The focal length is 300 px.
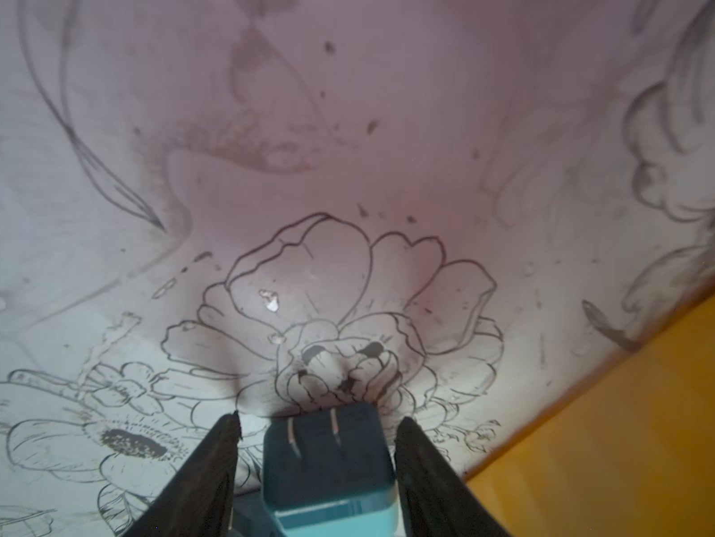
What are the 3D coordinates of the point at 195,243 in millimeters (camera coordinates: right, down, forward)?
(-38, -6, 66)

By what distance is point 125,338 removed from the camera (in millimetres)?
76

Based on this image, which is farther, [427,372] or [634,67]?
[427,372]

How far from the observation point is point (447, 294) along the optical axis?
0.090 metres

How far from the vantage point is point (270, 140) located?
58 mm

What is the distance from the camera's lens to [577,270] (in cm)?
9.4

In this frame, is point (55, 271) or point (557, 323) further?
point (557, 323)

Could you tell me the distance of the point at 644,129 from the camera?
74 mm

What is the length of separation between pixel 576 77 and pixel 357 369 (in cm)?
8.7

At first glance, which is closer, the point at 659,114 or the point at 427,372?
the point at 659,114

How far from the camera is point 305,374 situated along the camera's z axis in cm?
9.7

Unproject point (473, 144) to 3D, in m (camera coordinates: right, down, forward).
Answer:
(0.024, -0.025, 0.067)

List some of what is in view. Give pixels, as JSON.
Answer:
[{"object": "teal plug", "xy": [326, 469]}]

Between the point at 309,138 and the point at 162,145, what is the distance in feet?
0.093

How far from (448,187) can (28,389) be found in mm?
130

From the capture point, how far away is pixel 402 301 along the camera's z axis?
0.088 metres

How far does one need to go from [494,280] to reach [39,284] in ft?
0.385

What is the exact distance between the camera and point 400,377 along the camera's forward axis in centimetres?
10.7
